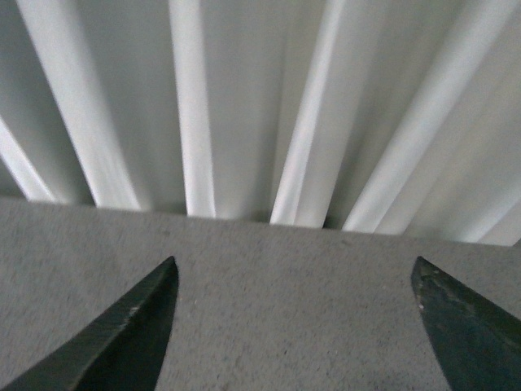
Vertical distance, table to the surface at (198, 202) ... 3.7 centimeters
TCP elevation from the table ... 29.8 centimeters
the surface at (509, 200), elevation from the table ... 10.4 centimeters
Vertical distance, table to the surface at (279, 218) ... 2.0 centimeters
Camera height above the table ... 38.1 centimeters
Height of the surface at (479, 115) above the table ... 22.4 centimeters
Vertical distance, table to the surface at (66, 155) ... 8.8 centimeters
